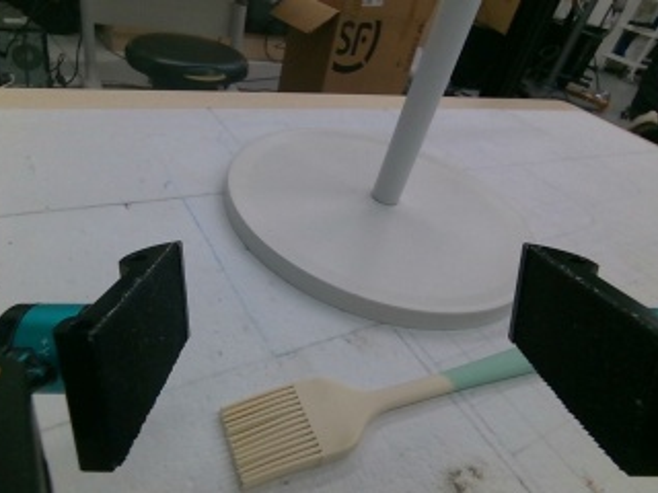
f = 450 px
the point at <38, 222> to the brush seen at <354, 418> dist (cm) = 18.2
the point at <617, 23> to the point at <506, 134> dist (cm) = 517.8
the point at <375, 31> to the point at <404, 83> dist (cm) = 36.8
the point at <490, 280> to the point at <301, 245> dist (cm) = 10.9
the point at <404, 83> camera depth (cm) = 210.6
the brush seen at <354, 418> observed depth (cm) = 17.4
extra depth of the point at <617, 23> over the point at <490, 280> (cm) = 422.8
